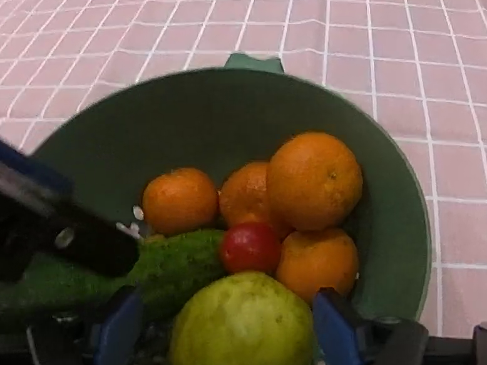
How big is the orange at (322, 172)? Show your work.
Real size ≈ 4.5 cm
Opposite edges: (279, 216), (347, 148)
Size in the image = sqrt((347 - 279)^2 + (216 - 148)^2) = 96 px
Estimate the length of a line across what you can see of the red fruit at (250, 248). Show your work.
Real size ≈ 2.9 cm
Opposite edges: (220, 248), (281, 248)
Size in the image = 281 - 220 = 61 px
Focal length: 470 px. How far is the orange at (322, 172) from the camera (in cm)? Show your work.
Depth = focal length * real size / size in the image = 470 * 4.5 / 96 = 22.0 cm
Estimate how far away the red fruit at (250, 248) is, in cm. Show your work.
Depth = focal length * real size / size in the image = 470 * 2.9 / 61 = 22.3 cm
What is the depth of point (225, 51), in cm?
39.1
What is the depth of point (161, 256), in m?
0.210
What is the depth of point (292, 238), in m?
0.228
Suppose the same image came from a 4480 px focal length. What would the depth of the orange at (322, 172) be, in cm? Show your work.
Depth = focal length * real size / size in the image = 4480 * 4.5 / 96 = 210.0 cm
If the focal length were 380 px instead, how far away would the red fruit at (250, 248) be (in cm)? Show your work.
Depth = focal length * real size / size in the image = 380 * 2.9 / 61 = 18.1 cm
